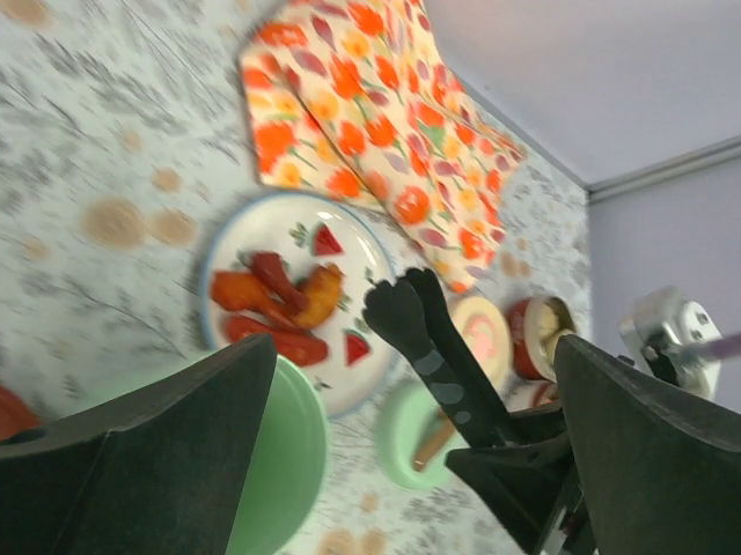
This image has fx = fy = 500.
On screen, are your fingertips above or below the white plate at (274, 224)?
below

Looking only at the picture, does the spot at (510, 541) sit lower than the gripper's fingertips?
yes

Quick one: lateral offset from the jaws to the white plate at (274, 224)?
0.129 metres to the left

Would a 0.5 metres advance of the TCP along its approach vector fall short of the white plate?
no

